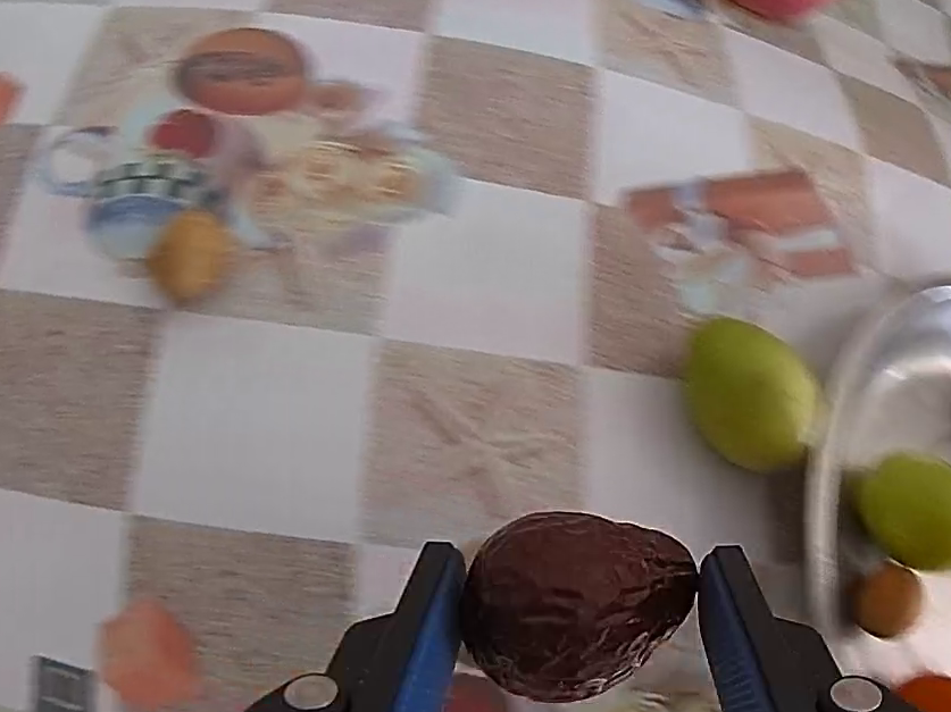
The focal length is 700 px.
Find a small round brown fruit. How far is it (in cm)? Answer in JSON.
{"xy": [887, 595], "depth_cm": 21.2}
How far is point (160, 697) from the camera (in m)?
0.15
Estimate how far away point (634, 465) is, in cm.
21.6
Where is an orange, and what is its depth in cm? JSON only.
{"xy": [937, 697], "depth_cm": 19.4}
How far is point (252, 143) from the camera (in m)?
0.20
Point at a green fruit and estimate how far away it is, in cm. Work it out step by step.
Position in the image: (755, 394)
Edges: (685, 364), (816, 430)
Apparent size = sqrt((816 - 685)^2 + (430 - 364)^2) = 147 px
Physical size: about 4.5 cm
Depth = focal length * physical size / apparent size = 700 * 4.5 / 147 = 21.4 cm
